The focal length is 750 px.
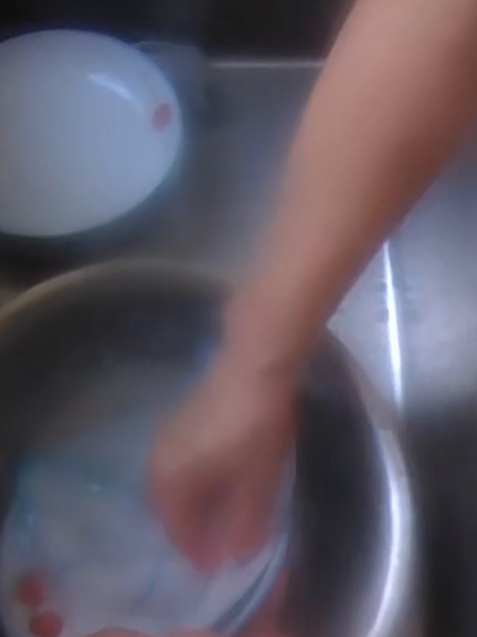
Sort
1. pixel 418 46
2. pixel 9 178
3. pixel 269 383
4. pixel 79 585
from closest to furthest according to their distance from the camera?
pixel 418 46
pixel 269 383
pixel 79 585
pixel 9 178

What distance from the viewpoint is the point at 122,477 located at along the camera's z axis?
45.4 centimetres

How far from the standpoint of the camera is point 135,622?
1.341 ft

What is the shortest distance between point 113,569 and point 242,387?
0.499 ft

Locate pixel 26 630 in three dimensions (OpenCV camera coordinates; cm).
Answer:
(-11.5, 16.8, 41.3)

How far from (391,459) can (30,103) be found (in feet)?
1.110

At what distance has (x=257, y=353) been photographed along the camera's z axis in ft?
1.134

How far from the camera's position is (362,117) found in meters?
0.293

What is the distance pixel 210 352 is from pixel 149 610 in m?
0.148

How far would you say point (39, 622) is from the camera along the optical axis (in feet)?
1.364

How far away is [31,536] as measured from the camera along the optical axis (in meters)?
0.442

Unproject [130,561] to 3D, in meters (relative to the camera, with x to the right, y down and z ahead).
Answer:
(-0.060, 0.136, 0.429)

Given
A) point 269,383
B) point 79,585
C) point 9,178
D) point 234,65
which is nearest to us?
point 269,383

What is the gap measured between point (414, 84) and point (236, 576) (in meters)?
0.262

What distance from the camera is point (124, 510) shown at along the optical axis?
0.445 m

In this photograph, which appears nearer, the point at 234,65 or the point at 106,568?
the point at 106,568

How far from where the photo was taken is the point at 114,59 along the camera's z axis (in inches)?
20.85

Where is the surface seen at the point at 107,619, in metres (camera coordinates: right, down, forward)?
(-0.071, 0.161, 0.414)

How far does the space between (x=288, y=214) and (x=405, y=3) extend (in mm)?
96

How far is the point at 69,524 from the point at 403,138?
29.2cm

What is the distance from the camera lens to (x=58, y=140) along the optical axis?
0.515m

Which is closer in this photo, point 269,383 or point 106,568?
point 269,383
